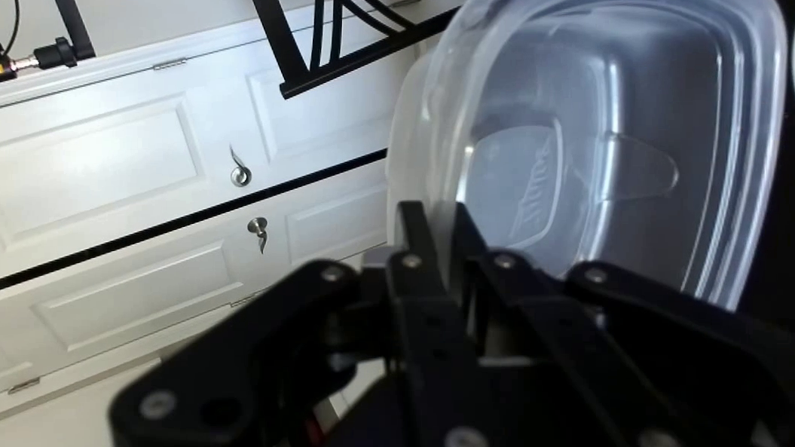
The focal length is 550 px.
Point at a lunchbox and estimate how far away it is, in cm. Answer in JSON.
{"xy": [610, 110], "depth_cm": 20.4}
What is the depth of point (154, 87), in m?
1.42
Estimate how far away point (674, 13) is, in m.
0.18
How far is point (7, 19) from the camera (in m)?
1.27
